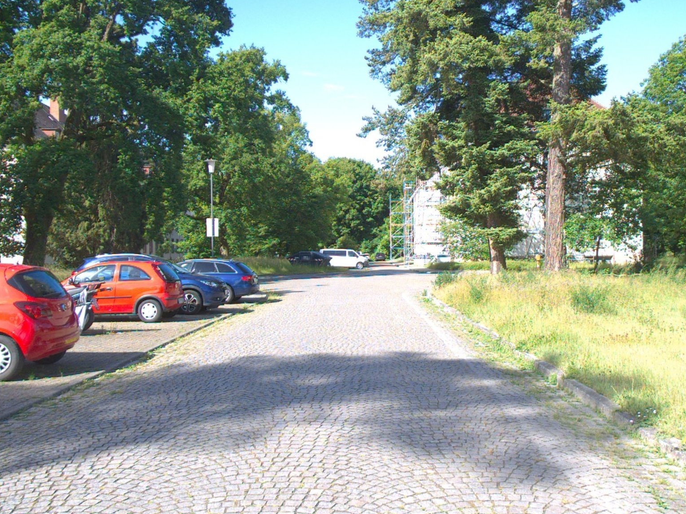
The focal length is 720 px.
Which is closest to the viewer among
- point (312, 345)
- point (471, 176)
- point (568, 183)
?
point (312, 345)

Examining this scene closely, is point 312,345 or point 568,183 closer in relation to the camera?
point 312,345

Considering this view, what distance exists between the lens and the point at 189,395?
8162 mm

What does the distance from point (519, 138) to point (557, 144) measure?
2.77m

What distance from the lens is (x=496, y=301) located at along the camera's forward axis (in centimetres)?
1685

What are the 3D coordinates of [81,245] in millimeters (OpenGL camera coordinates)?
(-20390, 847, -57385)

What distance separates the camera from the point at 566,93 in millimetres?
30519

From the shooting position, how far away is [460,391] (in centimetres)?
804

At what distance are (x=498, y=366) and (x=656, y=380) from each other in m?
2.85

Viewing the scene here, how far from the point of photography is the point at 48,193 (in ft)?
121

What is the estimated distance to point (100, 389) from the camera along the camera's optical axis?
29.6ft

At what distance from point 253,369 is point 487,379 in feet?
10.3

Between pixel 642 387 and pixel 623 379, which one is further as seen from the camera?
pixel 623 379

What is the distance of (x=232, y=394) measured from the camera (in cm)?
803

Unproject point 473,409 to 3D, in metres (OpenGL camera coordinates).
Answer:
(1.30, -1.45, -7.14)

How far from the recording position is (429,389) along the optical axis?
8.09 m

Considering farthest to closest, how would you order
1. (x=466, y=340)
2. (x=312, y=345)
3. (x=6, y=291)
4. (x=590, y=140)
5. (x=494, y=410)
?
(x=590, y=140), (x=466, y=340), (x=312, y=345), (x=6, y=291), (x=494, y=410)

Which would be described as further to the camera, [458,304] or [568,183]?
[568,183]

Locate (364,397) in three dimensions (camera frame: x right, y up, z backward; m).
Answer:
(0.23, -1.43, -7.70)

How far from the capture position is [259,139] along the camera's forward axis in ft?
245

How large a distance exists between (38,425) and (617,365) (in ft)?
20.8

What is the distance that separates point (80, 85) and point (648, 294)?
93.7ft

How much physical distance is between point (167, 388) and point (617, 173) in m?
24.7
